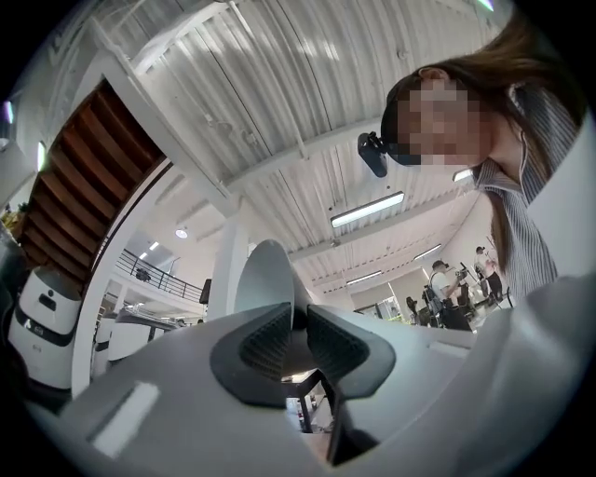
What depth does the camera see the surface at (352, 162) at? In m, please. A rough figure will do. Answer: The distance between the lens and the surface at (352, 162) is 1.63 metres.
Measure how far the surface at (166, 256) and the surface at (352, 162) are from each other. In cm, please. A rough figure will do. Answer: The surface at (166, 256) and the surface at (352, 162) are 865 centimetres apart.
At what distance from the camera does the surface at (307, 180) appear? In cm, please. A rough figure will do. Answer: The camera is separated from the surface at (307, 180) by 175 centimetres.
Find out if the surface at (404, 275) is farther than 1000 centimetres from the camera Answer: No
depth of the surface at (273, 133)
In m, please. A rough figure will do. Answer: Seen from the camera, the surface at (273, 133) lies at a depth of 1.25 metres.
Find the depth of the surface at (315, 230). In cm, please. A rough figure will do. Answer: The estimated depth of the surface at (315, 230) from the camera is 253 centimetres.
